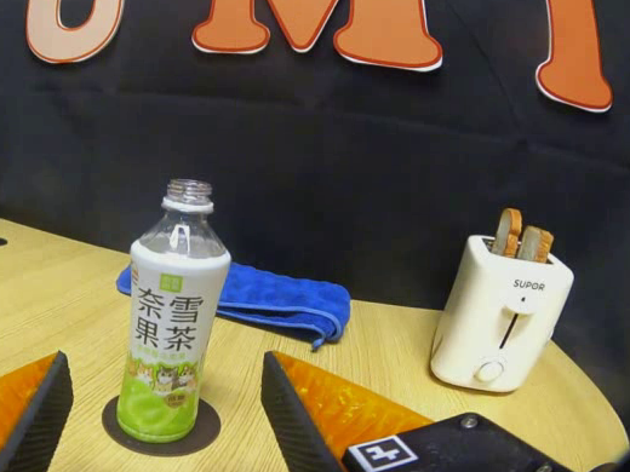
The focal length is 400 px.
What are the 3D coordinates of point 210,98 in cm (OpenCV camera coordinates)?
(-14.2, -22.6, 51.5)

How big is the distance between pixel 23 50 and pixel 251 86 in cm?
50.4

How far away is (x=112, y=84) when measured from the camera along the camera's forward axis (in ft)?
1.719

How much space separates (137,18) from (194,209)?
1.702 feet

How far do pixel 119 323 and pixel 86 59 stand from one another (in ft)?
1.665

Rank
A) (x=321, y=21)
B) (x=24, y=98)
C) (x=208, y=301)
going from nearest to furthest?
(x=208, y=301) < (x=321, y=21) < (x=24, y=98)

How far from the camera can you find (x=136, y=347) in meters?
0.208

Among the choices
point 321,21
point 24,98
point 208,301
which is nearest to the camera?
point 208,301

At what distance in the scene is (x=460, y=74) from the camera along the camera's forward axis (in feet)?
1.504

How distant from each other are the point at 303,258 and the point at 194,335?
36.9 centimetres

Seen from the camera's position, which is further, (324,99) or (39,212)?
(39,212)

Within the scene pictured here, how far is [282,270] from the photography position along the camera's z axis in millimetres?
587

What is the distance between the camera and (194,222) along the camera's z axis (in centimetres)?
20.3

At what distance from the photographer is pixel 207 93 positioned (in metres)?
0.514

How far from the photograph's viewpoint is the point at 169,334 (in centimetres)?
20.2

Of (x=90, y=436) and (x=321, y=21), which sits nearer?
(x=90, y=436)

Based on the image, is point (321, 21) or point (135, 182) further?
point (135, 182)

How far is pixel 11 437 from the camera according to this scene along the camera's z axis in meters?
0.067

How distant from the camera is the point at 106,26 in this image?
496 millimetres

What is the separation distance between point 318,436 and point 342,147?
0.463 m

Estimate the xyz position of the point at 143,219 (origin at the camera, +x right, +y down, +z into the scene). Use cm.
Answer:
(-27.8, -2.8, 58.8)

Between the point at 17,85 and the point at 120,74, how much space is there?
272 millimetres

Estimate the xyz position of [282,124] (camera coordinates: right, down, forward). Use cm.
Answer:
(-3.8, -17.3, 51.6)
